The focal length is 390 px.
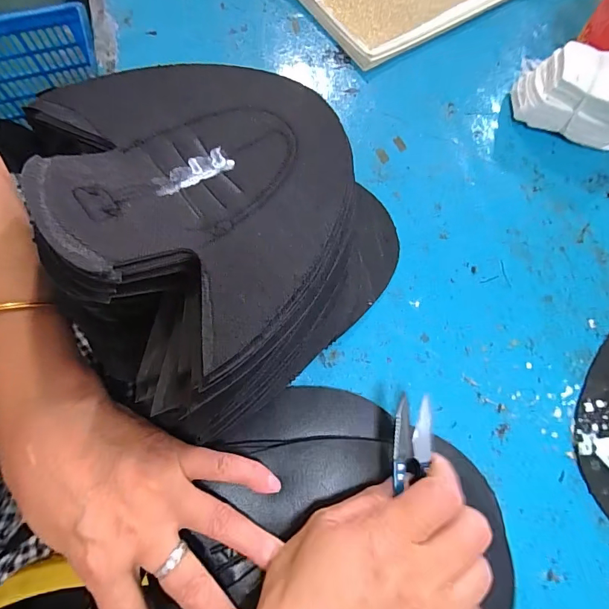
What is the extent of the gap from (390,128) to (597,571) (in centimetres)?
34.4

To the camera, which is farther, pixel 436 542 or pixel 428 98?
pixel 428 98

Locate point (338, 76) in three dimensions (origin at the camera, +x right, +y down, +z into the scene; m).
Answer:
(0.032, -0.221, 0.353)

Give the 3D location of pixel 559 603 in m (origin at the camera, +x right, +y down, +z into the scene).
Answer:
(0.153, 0.176, 0.262)

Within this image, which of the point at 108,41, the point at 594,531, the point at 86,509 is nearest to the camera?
the point at 86,509

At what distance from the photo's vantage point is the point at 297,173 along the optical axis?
227mm

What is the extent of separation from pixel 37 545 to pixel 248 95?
400 millimetres

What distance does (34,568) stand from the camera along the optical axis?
351 mm

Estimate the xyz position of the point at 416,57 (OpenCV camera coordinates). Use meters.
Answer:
(0.108, -0.242, 0.355)

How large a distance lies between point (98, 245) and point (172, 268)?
35 millimetres

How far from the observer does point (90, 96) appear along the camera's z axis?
22.8cm

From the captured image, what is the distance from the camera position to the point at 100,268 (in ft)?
0.544

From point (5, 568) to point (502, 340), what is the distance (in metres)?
0.430

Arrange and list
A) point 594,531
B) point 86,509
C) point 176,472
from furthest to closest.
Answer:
point 594,531
point 176,472
point 86,509

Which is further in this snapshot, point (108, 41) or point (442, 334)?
point (108, 41)

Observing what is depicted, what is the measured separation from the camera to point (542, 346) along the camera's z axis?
29.9cm

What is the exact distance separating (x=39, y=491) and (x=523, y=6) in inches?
22.53

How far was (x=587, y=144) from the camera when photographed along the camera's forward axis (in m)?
0.339

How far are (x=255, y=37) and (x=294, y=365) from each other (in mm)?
320

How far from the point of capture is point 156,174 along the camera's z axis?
0.700ft

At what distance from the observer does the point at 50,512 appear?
0.674 feet

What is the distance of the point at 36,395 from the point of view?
0.208m
